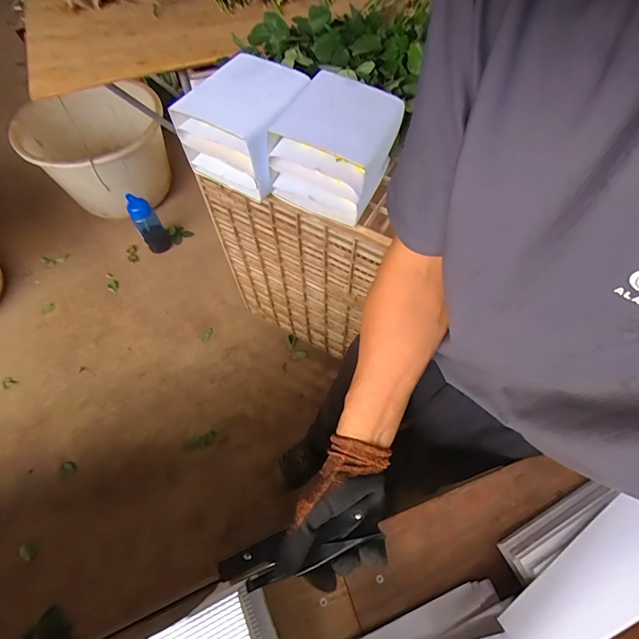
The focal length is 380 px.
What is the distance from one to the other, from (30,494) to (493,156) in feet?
5.037

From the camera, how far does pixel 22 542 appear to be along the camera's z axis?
1.125m

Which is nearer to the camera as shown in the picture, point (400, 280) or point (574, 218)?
point (574, 218)

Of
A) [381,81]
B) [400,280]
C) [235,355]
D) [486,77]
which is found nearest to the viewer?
[486,77]

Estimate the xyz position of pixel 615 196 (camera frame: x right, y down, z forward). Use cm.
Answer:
(14.2, -5.9, 18.3)

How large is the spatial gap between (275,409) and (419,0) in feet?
4.076

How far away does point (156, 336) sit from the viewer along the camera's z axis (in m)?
1.466

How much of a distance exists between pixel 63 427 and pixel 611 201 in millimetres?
1621

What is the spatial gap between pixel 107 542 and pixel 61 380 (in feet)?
2.021

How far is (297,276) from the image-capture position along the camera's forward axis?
3.358 feet

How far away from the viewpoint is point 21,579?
3.597 feet

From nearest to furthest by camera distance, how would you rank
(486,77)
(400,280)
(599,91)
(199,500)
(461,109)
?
1. (599,91)
2. (486,77)
3. (461,109)
4. (400,280)
5. (199,500)

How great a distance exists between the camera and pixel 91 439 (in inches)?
49.73

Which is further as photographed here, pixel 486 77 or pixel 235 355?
pixel 235 355

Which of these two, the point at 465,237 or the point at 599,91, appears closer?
the point at 599,91

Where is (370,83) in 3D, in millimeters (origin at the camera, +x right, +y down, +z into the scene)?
(98, -455, 732)

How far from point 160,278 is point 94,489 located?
829 millimetres

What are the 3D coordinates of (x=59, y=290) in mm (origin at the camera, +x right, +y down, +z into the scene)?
(-1095, -121, 1598)

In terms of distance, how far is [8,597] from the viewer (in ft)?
3.546

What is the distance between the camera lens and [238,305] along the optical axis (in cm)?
152.6

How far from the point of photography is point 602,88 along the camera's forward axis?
0.562ft

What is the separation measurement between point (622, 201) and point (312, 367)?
1.211 metres

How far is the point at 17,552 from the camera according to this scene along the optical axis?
1.117 m
